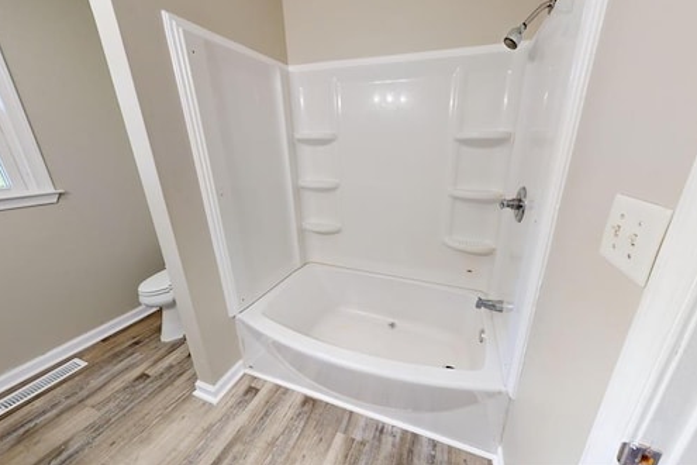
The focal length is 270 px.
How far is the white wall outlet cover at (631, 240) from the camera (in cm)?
42.2
